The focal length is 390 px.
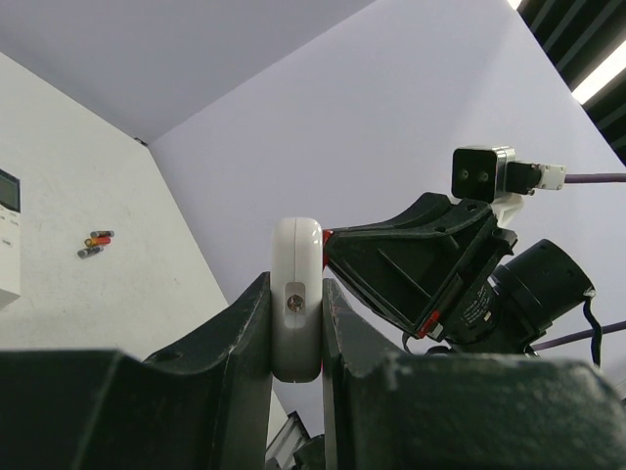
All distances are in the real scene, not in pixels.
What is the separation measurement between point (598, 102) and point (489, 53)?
171.7 centimetres

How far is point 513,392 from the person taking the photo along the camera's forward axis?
0.105 ft

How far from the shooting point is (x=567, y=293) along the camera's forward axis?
0.29m

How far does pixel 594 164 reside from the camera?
0.81 metres

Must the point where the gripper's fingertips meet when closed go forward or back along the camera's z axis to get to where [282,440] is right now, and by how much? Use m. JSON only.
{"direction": "back", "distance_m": 0.073}

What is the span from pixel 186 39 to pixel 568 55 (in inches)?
87.85

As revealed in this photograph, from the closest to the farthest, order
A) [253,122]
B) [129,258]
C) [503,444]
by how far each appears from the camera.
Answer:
1. [503,444]
2. [129,258]
3. [253,122]

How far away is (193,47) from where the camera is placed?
2.558 ft

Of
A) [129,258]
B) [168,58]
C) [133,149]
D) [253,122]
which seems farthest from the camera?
[253,122]

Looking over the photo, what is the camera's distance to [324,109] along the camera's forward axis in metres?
0.91

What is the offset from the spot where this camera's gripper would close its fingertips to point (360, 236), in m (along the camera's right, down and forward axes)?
(0.034, -0.019, 0.077)

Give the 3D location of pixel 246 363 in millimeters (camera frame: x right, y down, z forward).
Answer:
(-11, 22, 67)

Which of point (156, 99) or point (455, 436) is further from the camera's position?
point (156, 99)

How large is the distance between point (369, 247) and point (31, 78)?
2.154 ft

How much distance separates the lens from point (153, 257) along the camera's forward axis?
0.64m

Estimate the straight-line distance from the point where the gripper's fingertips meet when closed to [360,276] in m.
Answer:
0.09

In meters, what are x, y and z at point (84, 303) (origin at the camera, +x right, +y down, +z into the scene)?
(-0.254, 0.071, 0.427)

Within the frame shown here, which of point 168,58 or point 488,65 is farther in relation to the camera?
point 488,65

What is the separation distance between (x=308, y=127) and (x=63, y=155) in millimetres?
522

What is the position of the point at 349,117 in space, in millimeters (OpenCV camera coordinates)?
(90, -283, 897)

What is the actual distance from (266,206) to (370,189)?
0.24 m

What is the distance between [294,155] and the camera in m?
0.91

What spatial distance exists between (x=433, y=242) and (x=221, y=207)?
0.73 m

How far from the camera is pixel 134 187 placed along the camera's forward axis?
2.386 ft

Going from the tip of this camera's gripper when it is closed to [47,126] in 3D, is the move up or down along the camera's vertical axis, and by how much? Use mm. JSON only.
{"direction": "up", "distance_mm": 184}

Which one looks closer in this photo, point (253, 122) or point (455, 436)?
point (455, 436)

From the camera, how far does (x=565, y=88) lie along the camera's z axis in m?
0.84
